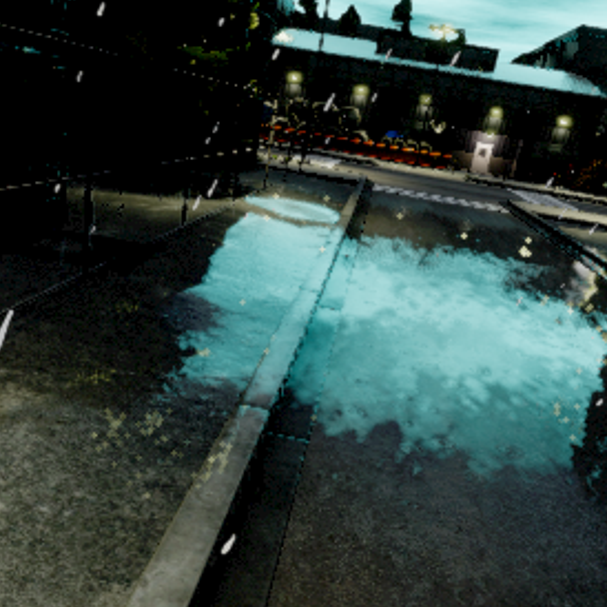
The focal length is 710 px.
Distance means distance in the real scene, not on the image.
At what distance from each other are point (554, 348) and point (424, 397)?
4134 mm

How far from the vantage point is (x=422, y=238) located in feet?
70.2

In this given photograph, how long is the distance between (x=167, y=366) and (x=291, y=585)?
13.9 feet

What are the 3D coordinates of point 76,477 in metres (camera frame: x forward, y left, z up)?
(5.53, 1.84, -1.42)

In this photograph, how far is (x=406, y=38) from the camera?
225 feet

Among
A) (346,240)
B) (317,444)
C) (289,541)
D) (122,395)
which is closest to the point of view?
(289,541)

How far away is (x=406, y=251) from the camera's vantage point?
1858 centimetres

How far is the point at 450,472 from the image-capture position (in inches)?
256

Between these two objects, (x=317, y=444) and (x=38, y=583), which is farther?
(x=317, y=444)

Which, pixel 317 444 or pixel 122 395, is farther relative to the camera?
pixel 122 395

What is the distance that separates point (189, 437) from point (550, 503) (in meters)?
3.38

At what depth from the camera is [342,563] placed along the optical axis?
4807mm

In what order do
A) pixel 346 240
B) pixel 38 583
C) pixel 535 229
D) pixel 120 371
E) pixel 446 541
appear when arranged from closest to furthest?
pixel 38 583 → pixel 446 541 → pixel 120 371 → pixel 346 240 → pixel 535 229

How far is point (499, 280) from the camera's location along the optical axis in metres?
16.7

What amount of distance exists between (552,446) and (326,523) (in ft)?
11.1

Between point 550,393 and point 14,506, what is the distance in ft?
22.6

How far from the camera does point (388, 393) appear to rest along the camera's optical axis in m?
8.30

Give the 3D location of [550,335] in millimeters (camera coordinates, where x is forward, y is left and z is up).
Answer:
(12359, -4237, -629)

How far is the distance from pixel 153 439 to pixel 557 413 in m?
4.95

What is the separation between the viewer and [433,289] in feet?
47.7

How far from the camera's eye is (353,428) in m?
7.13

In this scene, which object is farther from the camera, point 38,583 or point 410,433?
point 410,433

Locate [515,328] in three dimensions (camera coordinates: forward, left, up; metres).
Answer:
(12.40, -3.64, -0.52)
